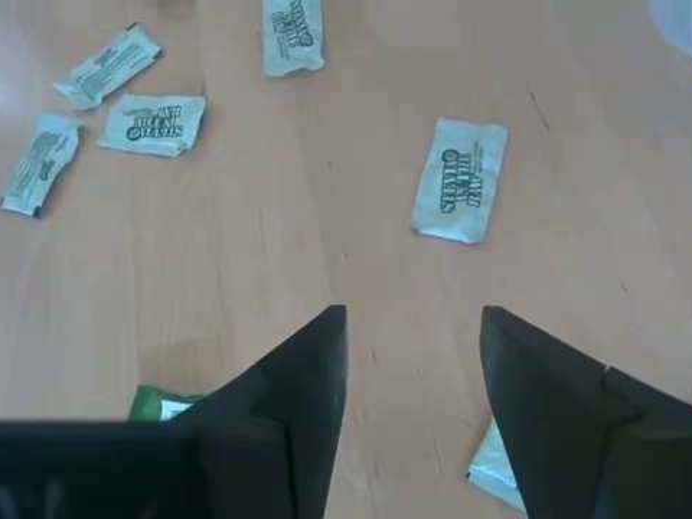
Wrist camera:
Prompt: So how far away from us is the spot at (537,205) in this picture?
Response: About 20.3 cm.

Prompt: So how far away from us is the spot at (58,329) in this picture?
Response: About 23.0 cm.

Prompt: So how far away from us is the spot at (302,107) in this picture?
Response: About 24.3 cm.

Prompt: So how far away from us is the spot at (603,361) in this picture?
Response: About 17.9 cm.

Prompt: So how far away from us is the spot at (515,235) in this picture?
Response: About 20.1 cm.

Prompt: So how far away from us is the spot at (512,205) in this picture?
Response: About 20.5 cm.

